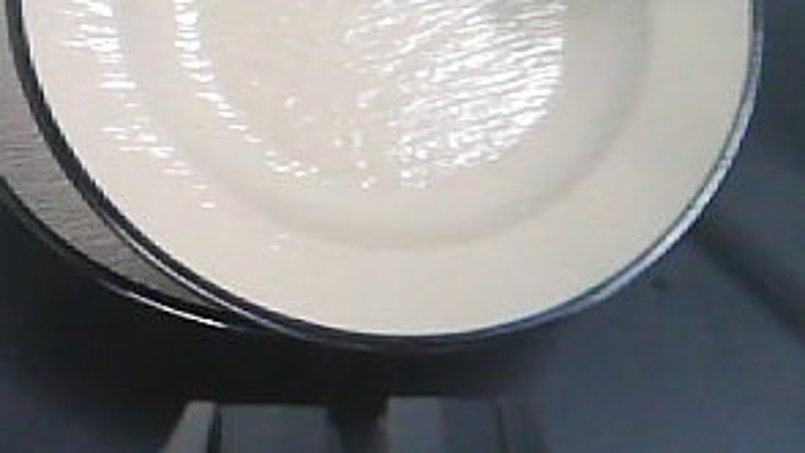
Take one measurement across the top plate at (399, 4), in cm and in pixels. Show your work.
Real size: about 21.5 cm
Edge pixels: (15, 4), (754, 4)
Size in pixels = 754 - 15 = 739 px
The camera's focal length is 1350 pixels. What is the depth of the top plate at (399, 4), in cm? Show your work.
Depth = focal length * real size / size in pixels = 1350 * 21.5 / 739 = 39.3 cm
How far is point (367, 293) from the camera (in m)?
0.365
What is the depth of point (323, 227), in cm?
37.9
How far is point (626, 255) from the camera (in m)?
0.369
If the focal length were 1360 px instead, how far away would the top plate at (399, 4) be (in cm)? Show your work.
Depth = focal length * real size / size in pixels = 1360 * 21.5 / 739 = 39.6 cm
